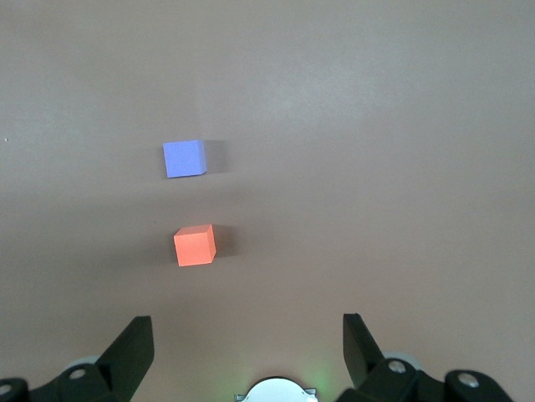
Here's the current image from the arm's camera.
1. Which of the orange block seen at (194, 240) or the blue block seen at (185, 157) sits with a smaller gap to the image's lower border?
The orange block.
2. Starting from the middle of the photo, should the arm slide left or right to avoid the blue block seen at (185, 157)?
Right.
